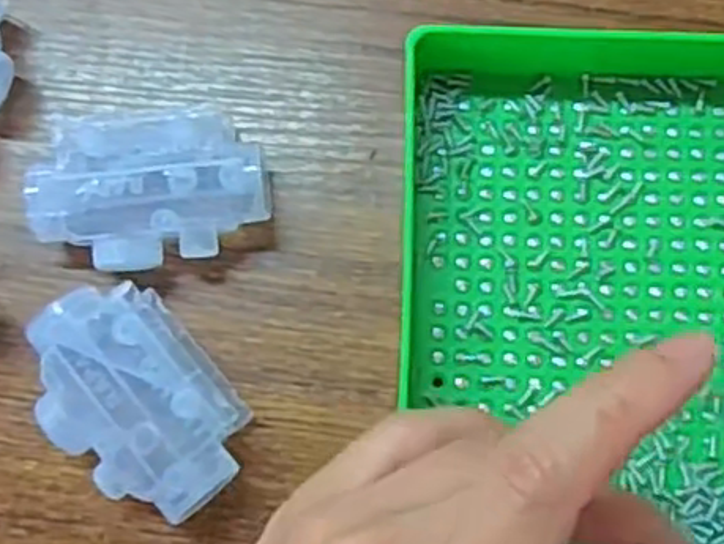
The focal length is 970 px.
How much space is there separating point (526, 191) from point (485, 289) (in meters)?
0.033

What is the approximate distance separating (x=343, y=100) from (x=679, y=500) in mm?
156

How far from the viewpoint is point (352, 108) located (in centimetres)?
31.0

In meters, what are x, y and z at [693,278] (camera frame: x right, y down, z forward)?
(0.097, 0.002, 0.287)

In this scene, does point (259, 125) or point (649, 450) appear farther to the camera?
point (259, 125)

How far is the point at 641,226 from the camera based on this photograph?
0.952 ft

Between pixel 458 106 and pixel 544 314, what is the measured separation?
0.068 metres

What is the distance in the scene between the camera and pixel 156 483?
26.5cm

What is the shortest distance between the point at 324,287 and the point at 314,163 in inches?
1.57

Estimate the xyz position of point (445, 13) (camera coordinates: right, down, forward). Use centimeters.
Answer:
(2.7, -8.5, 31.5)

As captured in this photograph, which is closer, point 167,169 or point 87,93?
point 167,169

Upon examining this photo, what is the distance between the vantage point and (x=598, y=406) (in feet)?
0.605

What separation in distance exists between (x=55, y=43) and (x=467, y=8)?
136mm

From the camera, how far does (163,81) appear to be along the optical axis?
0.310 meters

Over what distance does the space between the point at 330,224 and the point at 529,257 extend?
0.205 feet

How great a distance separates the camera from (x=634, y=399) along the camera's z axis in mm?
187

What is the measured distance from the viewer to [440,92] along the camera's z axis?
0.294 metres

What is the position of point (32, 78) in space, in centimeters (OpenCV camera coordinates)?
(-10.8, -6.4, 31.2)

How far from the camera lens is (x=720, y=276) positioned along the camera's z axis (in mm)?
287

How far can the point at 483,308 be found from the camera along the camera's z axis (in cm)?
28.8
